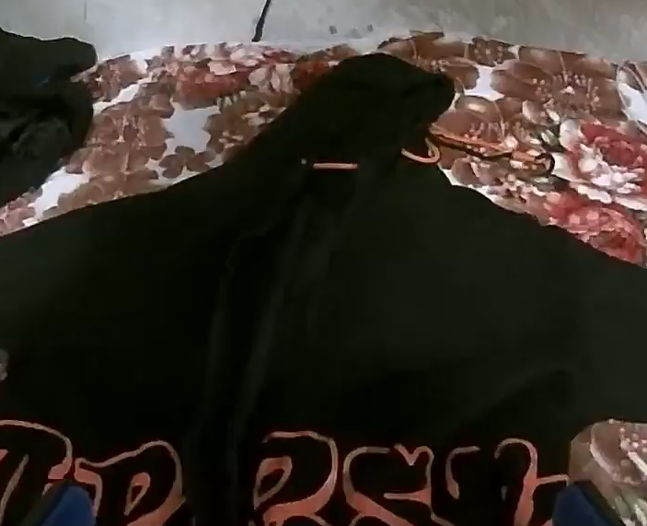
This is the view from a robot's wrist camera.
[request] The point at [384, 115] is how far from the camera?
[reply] 810 mm
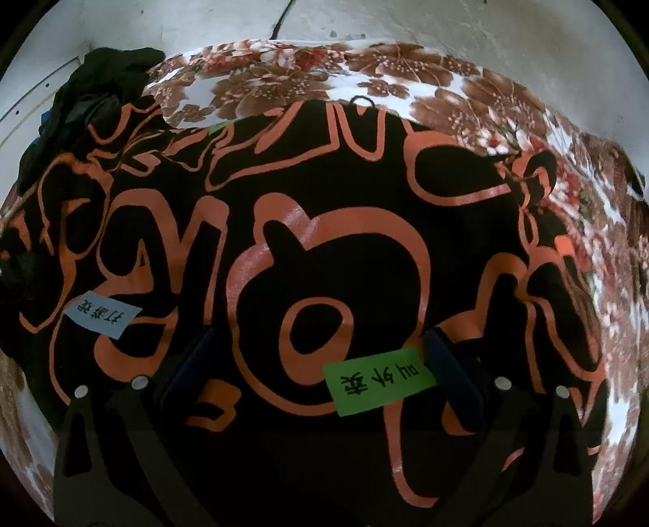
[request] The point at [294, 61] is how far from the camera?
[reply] 364 mm
